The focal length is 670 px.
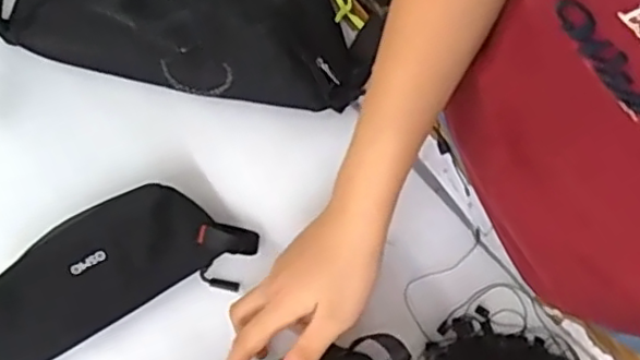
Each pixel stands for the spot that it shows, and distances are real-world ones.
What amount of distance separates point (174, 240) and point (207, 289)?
5.2cm

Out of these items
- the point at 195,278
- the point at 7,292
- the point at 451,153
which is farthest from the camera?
the point at 451,153

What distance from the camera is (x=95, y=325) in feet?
1.64

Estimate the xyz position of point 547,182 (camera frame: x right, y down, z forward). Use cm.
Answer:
(12.1, 0.0, 38.2)

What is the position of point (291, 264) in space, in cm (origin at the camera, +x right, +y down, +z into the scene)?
(-2.2, 5.6, 46.1)

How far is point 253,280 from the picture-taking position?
21.11 inches

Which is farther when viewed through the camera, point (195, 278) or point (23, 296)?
point (195, 278)

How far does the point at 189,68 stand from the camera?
0.53 m

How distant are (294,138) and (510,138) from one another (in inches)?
8.31

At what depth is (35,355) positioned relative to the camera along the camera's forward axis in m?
0.49

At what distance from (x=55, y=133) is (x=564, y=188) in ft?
1.26

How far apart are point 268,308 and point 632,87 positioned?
0.27 metres

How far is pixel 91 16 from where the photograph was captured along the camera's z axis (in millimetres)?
507

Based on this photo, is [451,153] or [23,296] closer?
[23,296]

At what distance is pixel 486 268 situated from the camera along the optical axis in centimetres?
55.5

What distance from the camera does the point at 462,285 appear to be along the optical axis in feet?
1.81

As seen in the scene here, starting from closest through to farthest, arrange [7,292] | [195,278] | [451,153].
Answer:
[7,292]
[195,278]
[451,153]

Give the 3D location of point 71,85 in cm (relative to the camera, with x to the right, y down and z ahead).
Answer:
(-21.2, -8.0, 53.7)

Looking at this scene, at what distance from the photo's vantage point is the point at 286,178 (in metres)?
0.55

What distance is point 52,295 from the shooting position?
0.48 m

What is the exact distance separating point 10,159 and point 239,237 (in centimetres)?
20.3

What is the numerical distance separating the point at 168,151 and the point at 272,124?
8.9cm
